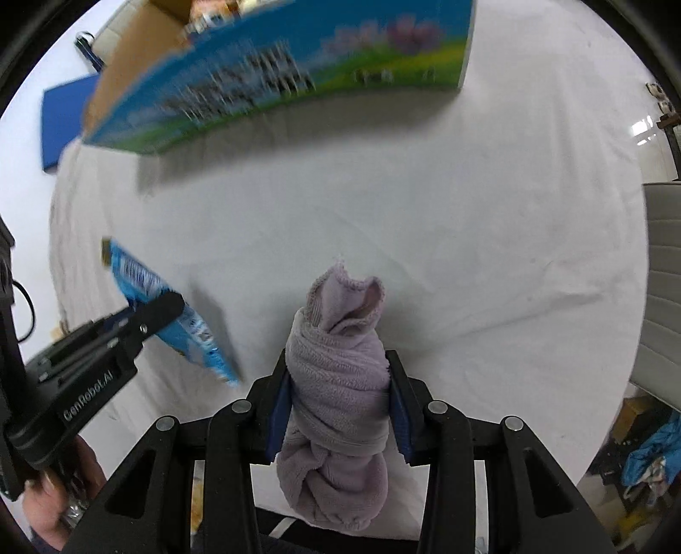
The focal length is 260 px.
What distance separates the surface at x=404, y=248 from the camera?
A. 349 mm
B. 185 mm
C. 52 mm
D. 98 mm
B
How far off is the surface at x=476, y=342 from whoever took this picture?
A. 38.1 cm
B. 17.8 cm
B
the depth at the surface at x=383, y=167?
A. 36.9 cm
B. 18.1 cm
B
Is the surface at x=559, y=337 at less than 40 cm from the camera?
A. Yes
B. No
A
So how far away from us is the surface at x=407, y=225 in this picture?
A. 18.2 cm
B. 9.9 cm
A
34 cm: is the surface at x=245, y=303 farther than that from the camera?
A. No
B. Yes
A
